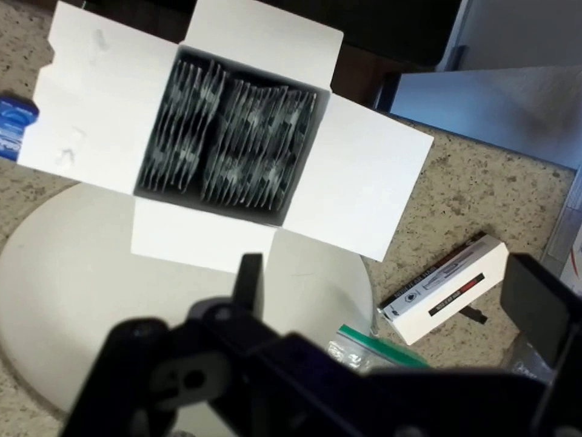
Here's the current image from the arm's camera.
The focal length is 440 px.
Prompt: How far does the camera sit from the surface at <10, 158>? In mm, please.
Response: 391

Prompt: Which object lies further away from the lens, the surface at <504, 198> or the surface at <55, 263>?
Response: surface at <504, 198>

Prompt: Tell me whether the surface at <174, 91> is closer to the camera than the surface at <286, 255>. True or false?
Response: True.

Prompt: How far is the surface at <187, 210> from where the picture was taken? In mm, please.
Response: 296

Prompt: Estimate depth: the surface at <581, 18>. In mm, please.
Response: 710

